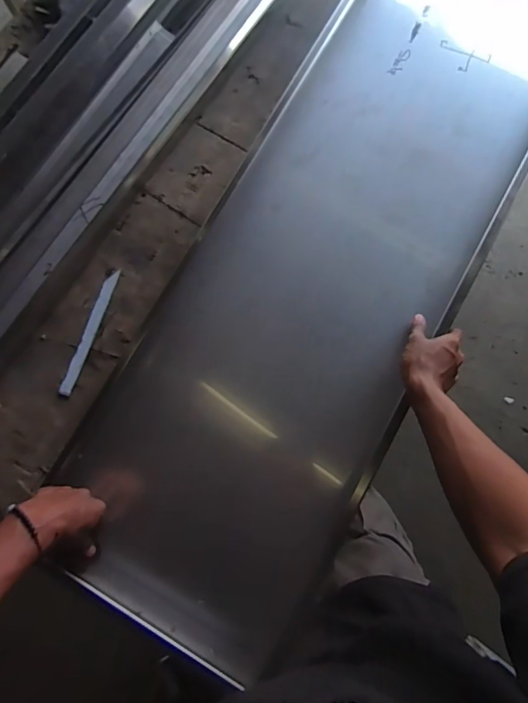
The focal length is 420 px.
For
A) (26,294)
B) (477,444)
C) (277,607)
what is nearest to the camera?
(477,444)

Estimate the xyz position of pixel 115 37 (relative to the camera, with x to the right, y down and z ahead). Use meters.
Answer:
(-0.254, -0.537, 0.719)

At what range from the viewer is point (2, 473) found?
2.125 feet

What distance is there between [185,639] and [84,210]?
669 millimetres

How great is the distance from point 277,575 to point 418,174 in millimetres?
678

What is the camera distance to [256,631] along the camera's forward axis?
58.6cm

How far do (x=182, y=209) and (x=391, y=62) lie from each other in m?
0.444

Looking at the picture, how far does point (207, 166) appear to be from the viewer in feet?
2.364

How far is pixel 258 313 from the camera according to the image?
673mm

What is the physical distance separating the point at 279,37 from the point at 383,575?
3.010 ft

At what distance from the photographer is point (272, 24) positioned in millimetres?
747

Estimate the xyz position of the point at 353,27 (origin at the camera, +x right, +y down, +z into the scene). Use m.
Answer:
(0.157, -0.568, 0.738)

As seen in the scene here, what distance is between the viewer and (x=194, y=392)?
0.671 m

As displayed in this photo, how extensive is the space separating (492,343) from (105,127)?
1319 millimetres

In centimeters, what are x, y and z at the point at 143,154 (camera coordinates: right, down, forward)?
(-20.5, -33.4, 71.3)

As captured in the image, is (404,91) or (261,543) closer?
(261,543)

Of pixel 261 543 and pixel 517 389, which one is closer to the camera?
pixel 261 543

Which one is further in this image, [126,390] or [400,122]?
[400,122]

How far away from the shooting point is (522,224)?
1.499 metres

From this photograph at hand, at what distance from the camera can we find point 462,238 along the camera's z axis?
671 millimetres

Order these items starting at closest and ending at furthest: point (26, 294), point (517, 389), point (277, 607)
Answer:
point (277, 607), point (26, 294), point (517, 389)

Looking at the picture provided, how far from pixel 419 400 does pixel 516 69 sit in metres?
0.617

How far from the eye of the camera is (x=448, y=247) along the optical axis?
2.194 feet
